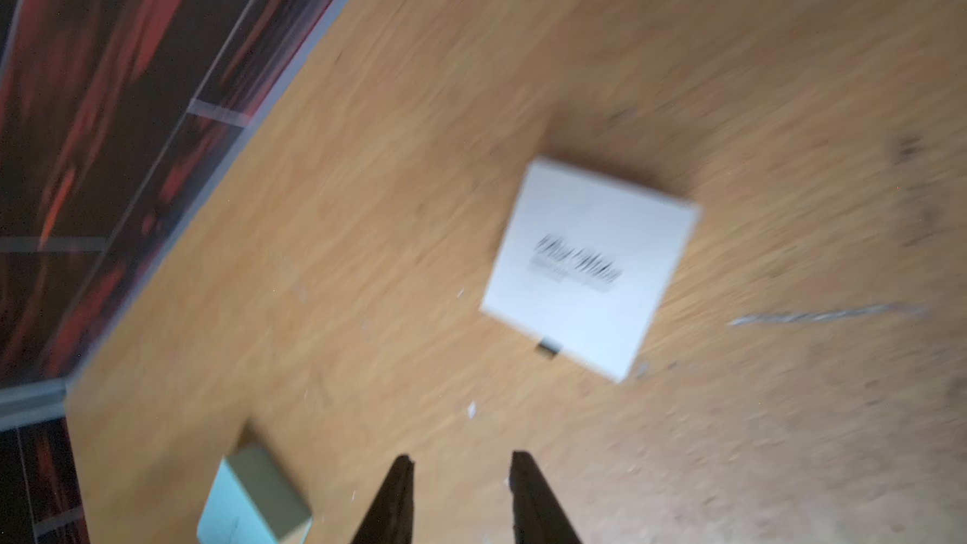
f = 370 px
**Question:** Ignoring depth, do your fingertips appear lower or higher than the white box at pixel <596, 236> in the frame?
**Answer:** Lower.

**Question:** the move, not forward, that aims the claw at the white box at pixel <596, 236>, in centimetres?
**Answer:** Right: 6.4 cm, up: 2.3 cm.

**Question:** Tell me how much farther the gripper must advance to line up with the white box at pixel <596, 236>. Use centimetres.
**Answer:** About 10.0 cm.

